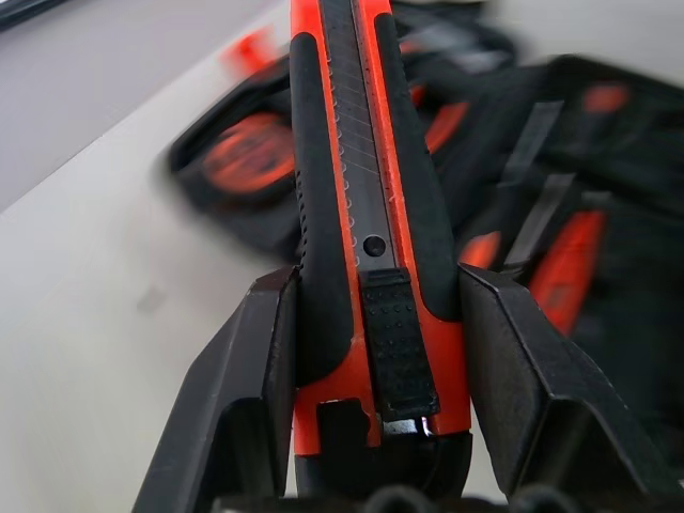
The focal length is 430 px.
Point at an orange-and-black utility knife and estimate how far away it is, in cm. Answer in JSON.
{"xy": [383, 403], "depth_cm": 8.2}
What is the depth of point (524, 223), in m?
0.22
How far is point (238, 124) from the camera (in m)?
0.25
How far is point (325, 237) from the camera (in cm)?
9.6
